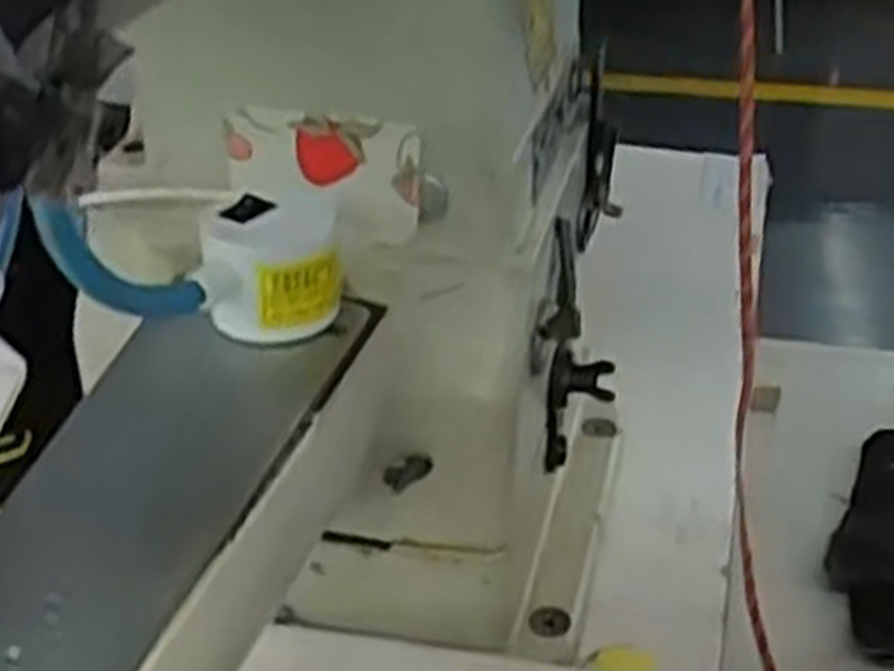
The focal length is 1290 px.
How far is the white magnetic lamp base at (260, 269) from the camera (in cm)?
35.8
